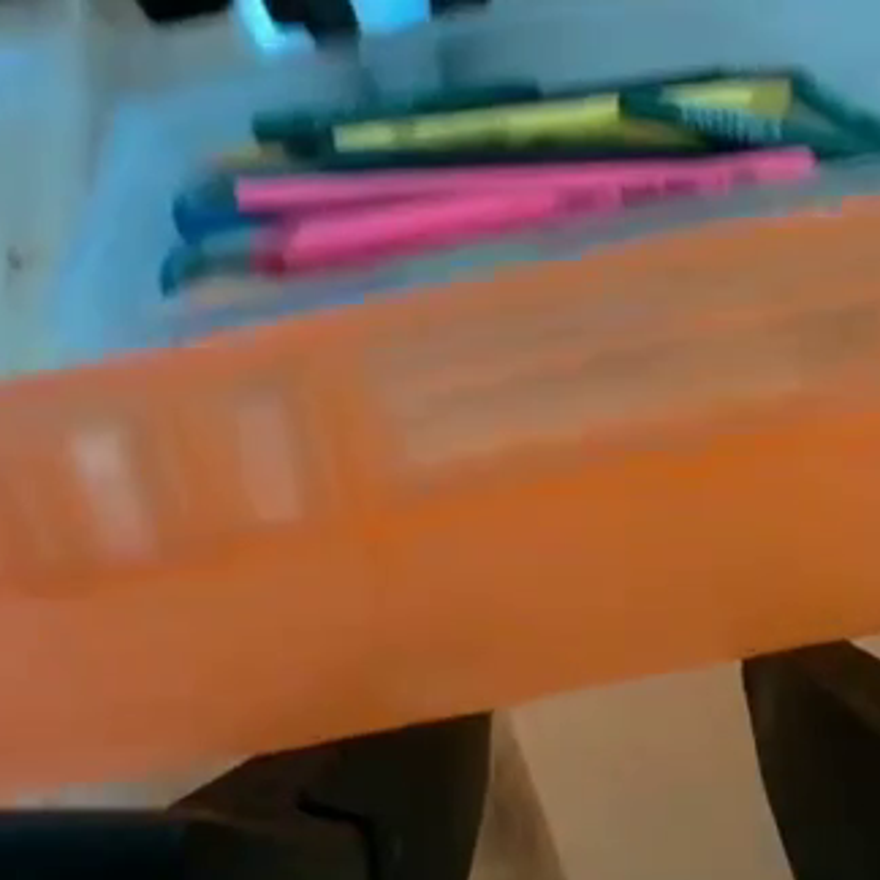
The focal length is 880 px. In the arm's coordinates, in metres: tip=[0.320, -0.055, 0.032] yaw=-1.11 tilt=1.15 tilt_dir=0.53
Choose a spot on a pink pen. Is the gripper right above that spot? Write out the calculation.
Pink pen: pixel (330, 194)
Where the gripper would land: (650, 807)
Gap right in the picture ≈ -0.074 m
Gap up in the picture ≈ 0.173 m
Picture right, in the arm's axes = (cos(yaw), sin(yaw)) = (cos(-1.11), sin(-1.11)) = (0.445, -0.896)
Picture up, in the arm's axes = (-sin(yaw), cos(yaw)) = (0.896, 0.445)
Move = gap right · picture right + gap up · picture up = -0.074 · (0.445, -0.896) + 0.173 · (0.896, 0.445) = (0.122, 0.143) m
Goal = tip + move = (0.320, -0.055) + (0.122, 0.143) = (0.442, 0.088) m
Length of the move = √(0.122² + 0.143²) = 0.188 m
Lined up (within 0.02 m)? 0.188 ≥ 0.02, so no
